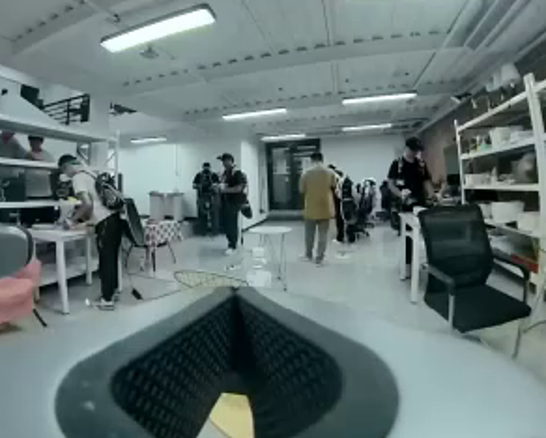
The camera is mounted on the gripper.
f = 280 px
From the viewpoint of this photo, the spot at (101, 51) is 270 centimetres away.
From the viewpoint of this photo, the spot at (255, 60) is 336 centimetres away.
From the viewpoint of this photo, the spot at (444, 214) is 179 centimetres away.
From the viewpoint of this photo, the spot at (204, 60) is 337 centimetres away.
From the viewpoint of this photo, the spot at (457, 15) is 235 centimetres away.
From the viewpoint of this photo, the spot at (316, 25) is 263 centimetres away.
